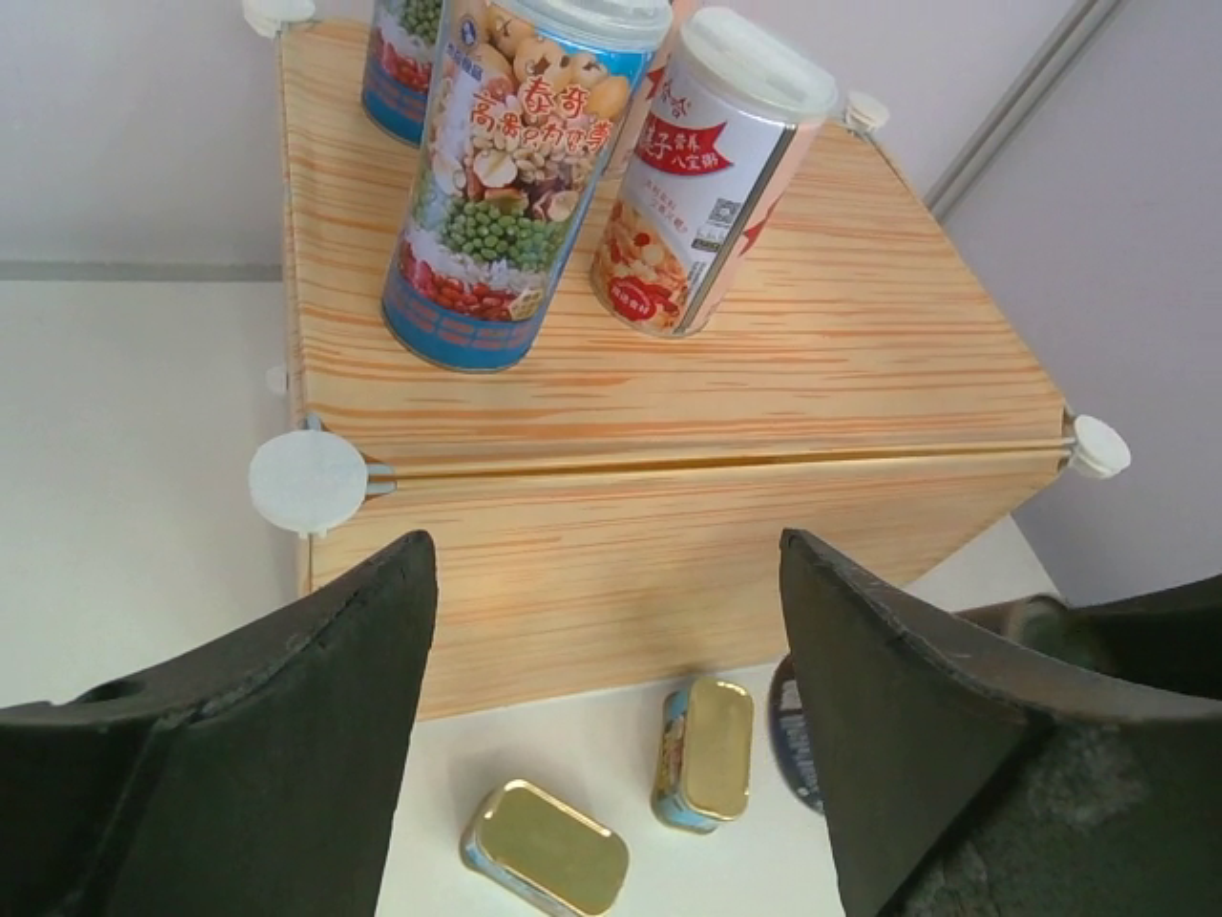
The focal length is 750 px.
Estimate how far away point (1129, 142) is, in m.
0.74
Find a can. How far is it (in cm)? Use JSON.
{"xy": [739, 109], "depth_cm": 26.6}
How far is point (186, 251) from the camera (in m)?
0.67
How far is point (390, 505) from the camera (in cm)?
26.1
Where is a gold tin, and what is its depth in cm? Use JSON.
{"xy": [701, 782], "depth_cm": 50.3}
